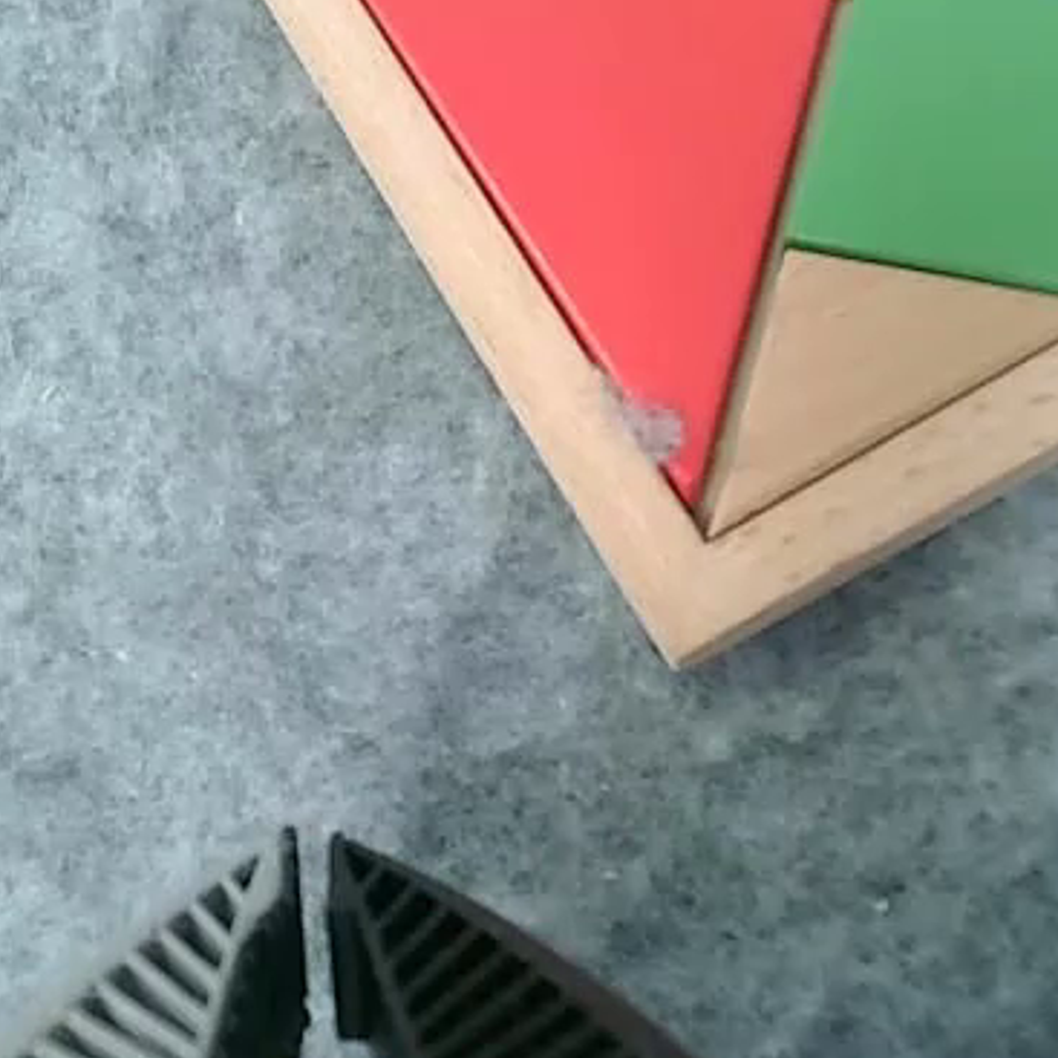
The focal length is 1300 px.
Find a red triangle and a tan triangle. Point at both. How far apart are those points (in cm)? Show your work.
Red triangle: pixel (621, 108), depth: about 15.4 cm
Tan triangle: pixel (872, 347), depth: about 14.2 cm
Gap in the image plane: about 4.0 cm
Depth gap = 15.4 - 14.2 = 1.2 cm
Total distance = sqrt(gap in the image plane^2 + depth gap^2) = sqrt(4.0^2 + 1.2^2) = 4.2 cm
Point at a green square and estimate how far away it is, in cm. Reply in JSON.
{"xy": [993, 116], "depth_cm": 14.4}
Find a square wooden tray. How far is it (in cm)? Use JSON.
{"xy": [699, 592], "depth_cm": 14.1}
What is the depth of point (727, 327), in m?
0.146
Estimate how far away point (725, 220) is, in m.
0.148
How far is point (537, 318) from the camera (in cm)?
15.3
